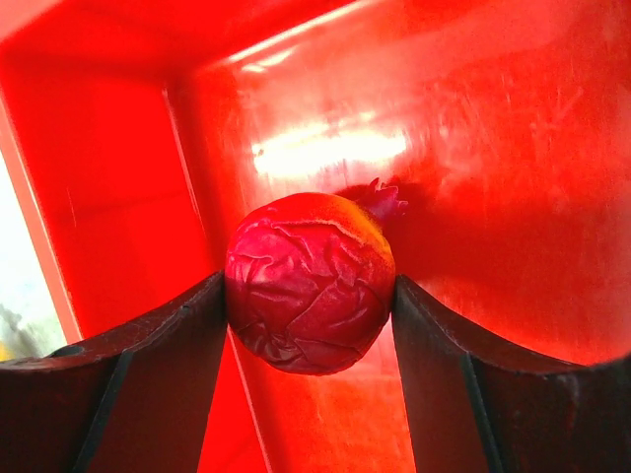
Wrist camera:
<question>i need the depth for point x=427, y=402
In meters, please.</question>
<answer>0.095 meters</answer>
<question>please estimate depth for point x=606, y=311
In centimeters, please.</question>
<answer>13.9 centimeters</answer>
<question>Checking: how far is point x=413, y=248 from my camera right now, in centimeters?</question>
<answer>16.3 centimeters</answer>
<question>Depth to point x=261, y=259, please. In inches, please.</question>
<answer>4.8 inches</answer>
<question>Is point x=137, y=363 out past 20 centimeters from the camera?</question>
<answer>no</answer>
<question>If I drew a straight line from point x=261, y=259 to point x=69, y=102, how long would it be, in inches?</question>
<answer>4.3 inches</answer>
